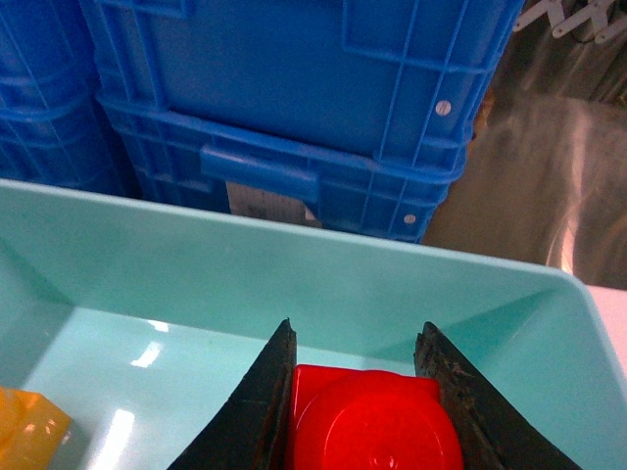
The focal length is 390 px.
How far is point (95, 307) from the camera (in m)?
0.252
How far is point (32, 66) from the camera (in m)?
0.289
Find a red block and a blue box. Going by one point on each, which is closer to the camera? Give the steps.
Red block: pixel (371, 421), depth ≈ 6.7 cm
Blue box: pixel (294, 88), depth ≈ 28.5 cm
Comparison: 6.7 < 28.5
Answer: red block
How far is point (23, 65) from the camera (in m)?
0.287
